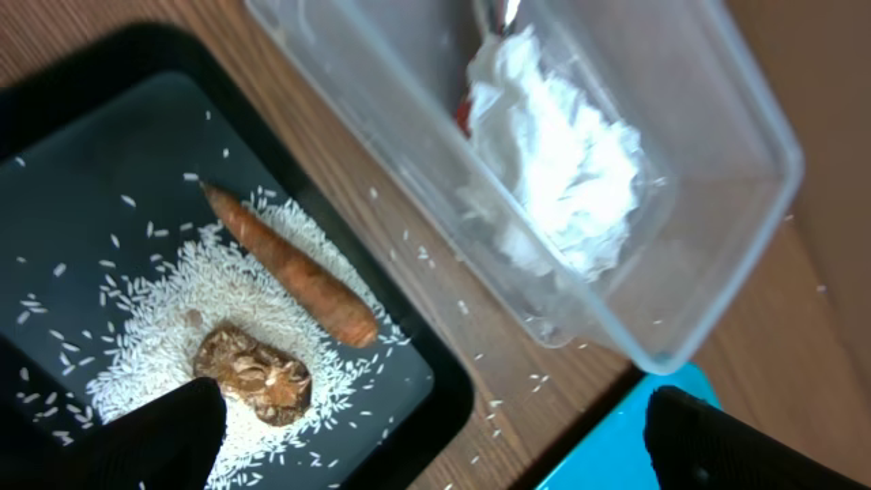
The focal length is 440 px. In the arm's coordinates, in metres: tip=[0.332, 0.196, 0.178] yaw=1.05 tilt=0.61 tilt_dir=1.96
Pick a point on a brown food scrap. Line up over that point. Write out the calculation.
Brown food scrap: pixel (261, 376)
Going straight down, the gripper lands at: (318, 308)
Offset right in the image ≈ -0.029 m
Offset up in the image ≈ -0.036 m
Image right, in the arm's axes = (cos(yaw), sin(yaw)) = (cos(1.05), sin(1.05)) = (0.498, 0.867)
Image up, in the arm's axes = (-sin(yaw), cos(yaw)) = (-0.867, 0.498)
Move = offset right · image right + offset up · image up = -0.029 · (0.498, 0.867) + (-0.036) · (-0.867, 0.498) = (0.017, -0.043) m
Goal = tip + move = (0.332, 0.196) + (0.017, -0.043) = (0.349, 0.153) m
Length of the move = √(0.017² + (-0.043)²) = 0.046 m
Lined up already (within 0.02 m)? 0.046 ≥ 0.02, so no
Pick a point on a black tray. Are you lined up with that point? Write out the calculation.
Black tray: pixel (146, 59)
Going straight down, the gripper lands at: (318, 308)
Offset right in the image ≈ -0.089 m
Offset up in the image ≈ 0.130 m
Image right, in the arm's axes = (cos(yaw), sin(yaw)) = (cos(1.05), sin(1.05)) = (0.498, 0.867)
Image up, in the arm's axes = (-sin(yaw), cos(yaw)) = (-0.867, 0.498)
Move = offset right · image right + offset up · image up = -0.089 · (0.498, 0.867) + 0.130 · (-0.867, 0.498) = (-0.157, -0.012) m
Goal = tip + move = (0.332, 0.196) + (-0.157, -0.012) = (0.175, 0.184) m
Length of the move = √((-0.157)² + (-0.012)²) = 0.157 m
Lined up (within 0.02 m)? 0.157 ≥ 0.02, so no
